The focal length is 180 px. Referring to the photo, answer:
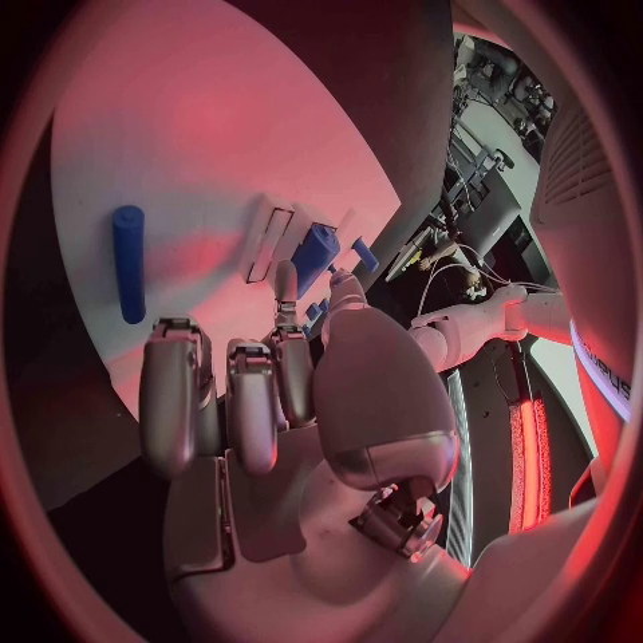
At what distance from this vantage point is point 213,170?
0.222 ft

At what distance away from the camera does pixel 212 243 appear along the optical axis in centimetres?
9.7

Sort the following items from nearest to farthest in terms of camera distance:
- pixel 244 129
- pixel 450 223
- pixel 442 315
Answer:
pixel 244 129 < pixel 442 315 < pixel 450 223

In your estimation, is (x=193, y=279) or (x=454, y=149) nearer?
(x=193, y=279)

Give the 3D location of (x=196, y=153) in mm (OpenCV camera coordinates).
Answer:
(-53, -59, 56)

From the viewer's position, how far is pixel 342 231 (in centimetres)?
19.5

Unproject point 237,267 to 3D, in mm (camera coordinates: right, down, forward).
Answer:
(-61, -33, 128)

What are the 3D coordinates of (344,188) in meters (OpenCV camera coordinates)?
(0.026, -0.099, 0.150)

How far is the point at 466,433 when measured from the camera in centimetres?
167.1

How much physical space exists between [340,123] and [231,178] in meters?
0.080

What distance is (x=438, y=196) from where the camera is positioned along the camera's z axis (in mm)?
470

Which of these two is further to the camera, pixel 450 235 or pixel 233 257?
pixel 450 235

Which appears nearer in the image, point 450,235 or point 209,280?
point 209,280

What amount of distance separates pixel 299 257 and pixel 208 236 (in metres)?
0.069

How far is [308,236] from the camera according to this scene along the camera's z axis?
129 mm

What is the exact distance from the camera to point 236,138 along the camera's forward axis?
6.4 centimetres

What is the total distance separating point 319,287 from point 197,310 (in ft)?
0.613

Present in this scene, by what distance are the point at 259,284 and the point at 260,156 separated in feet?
0.329

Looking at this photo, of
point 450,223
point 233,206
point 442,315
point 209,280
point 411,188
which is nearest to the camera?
point 233,206

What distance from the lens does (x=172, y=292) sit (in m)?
0.095

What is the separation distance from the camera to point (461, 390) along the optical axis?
2252 mm

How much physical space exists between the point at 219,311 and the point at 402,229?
0.464 meters

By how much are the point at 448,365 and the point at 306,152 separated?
414mm
